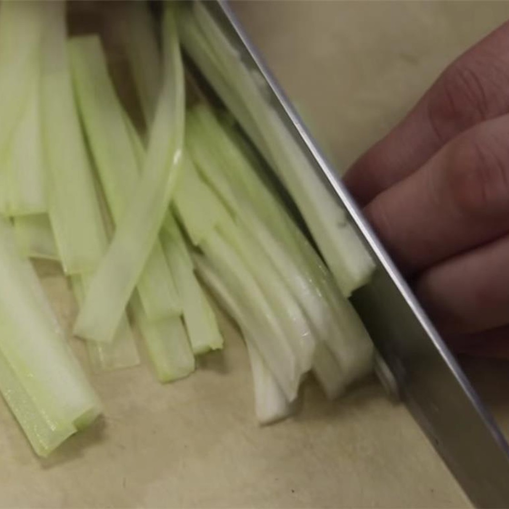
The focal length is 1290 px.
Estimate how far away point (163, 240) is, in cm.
27.1
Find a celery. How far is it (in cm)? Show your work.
Position in the image: (142, 203)
Edges: (101, 339), (172, 6)
Span in pixels = √((172 - 101)² + (339 - 6)²) = 340 px
Actual span ≈ 7.0 cm
Depth = focal length × actual span / span in pixels = 1290 × 7.0 / 340 = 26.6 cm
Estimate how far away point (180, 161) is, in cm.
27.1
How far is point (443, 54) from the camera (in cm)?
30.1
